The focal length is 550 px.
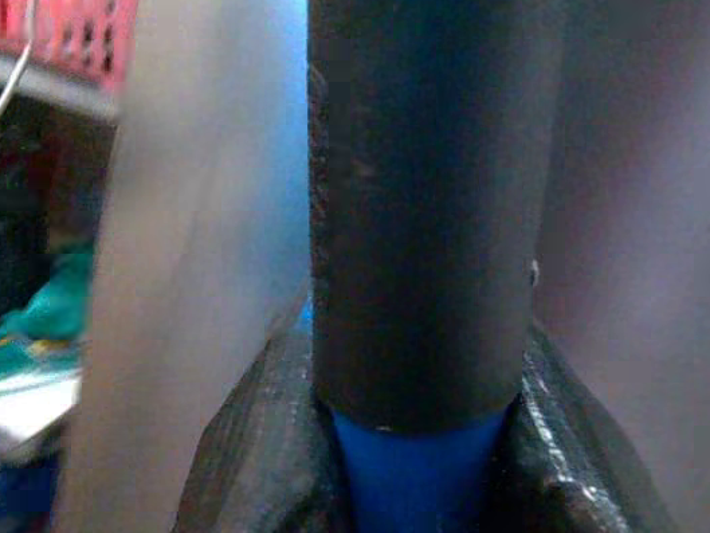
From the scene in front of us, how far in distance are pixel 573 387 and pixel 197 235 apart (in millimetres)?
229

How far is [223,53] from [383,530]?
22.6cm

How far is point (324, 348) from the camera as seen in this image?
0.197 feet

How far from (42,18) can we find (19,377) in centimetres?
36.7

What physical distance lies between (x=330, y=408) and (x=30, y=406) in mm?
610

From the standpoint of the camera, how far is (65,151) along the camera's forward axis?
847mm

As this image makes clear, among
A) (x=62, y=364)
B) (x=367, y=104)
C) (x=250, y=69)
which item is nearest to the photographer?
(x=367, y=104)

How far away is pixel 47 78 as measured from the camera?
1.663 feet

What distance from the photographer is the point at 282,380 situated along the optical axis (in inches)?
2.53

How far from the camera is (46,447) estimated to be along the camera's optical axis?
0.58 m

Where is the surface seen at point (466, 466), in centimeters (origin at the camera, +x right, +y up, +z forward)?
(1.2, -2.2, 6.1)

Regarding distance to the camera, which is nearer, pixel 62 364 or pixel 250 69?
pixel 250 69

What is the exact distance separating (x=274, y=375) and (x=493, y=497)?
0.03 m

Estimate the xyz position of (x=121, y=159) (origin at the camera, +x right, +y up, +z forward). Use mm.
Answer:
(-112, 51, 258)

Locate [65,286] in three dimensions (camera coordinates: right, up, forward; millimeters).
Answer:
(-355, -25, 658)

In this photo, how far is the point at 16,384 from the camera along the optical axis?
57.2 cm

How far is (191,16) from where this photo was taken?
0.776 ft

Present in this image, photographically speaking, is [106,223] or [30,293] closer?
[106,223]

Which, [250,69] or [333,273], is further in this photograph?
[250,69]

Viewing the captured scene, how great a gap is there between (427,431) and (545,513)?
1.5cm

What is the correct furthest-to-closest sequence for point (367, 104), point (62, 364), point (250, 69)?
point (62, 364)
point (250, 69)
point (367, 104)

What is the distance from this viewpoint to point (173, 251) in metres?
0.27

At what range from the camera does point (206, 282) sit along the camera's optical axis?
27.4 centimetres
